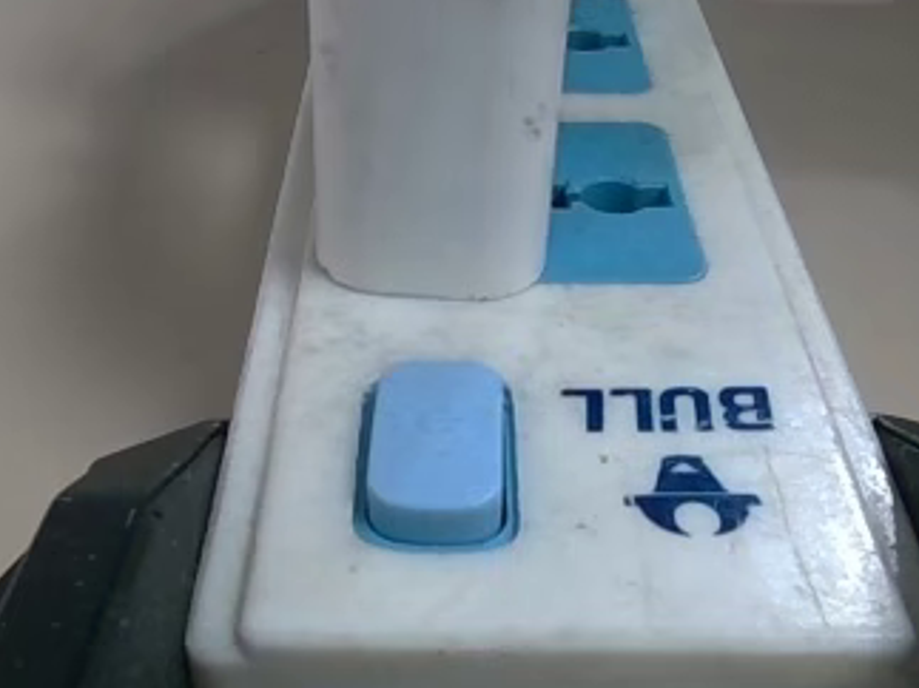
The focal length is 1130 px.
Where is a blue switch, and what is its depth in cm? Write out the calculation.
Location: (439, 459)
Edges: (362, 454), (513, 454)
Size in the image = 513 - 362 = 151 px
True size ≈ 1.2 cm
Distance = focal length × true size / size in the image = 1130 × 1.2 / 151 = 9.0 cm
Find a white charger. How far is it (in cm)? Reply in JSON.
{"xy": [431, 29], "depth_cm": 9.2}
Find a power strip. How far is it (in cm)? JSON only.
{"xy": [664, 547], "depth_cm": 8.6}
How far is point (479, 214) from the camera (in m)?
0.104
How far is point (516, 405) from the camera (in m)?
0.099
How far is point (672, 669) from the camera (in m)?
0.081
